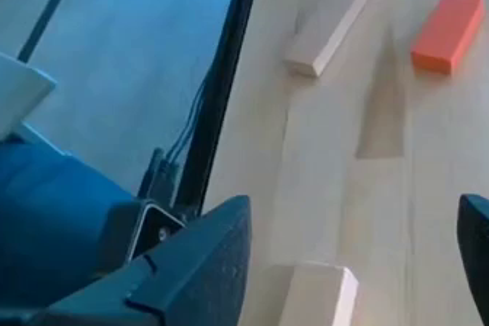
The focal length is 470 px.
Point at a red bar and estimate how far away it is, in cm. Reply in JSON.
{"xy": [447, 31], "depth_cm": 32.2}
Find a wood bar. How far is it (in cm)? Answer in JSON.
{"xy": [335, 21], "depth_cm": 36.4}
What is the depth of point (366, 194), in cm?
28.7
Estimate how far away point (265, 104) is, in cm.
34.7
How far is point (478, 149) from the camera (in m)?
0.28
